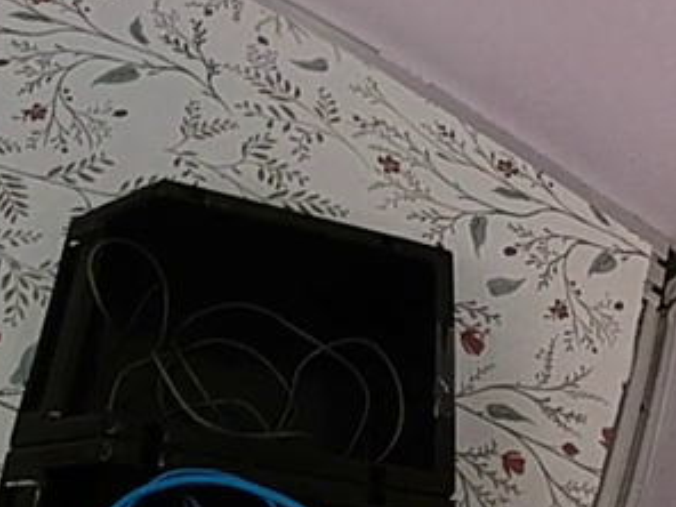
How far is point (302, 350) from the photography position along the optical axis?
394 millimetres

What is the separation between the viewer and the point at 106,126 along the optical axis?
438mm

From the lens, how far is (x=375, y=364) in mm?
383

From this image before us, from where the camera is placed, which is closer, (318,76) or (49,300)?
(49,300)

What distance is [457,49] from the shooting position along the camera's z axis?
0.546m

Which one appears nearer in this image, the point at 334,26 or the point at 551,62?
the point at 551,62

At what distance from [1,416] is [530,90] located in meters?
0.411

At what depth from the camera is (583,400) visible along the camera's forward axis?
45.0 cm

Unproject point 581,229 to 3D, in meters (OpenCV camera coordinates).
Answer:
(0.170, -0.017, 0.526)

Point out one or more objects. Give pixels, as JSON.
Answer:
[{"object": "blue cable", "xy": [190, 478]}]

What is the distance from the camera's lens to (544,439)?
16.73 inches

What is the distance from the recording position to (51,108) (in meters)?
0.432

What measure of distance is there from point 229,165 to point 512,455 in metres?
0.231

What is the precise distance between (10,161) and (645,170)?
1.424 feet

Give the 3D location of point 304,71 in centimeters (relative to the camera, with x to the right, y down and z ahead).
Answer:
(-2.1, -12.2, 51.7)

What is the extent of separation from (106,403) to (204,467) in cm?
7.3

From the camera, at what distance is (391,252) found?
0.357 m

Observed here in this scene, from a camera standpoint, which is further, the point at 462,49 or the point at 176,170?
the point at 462,49
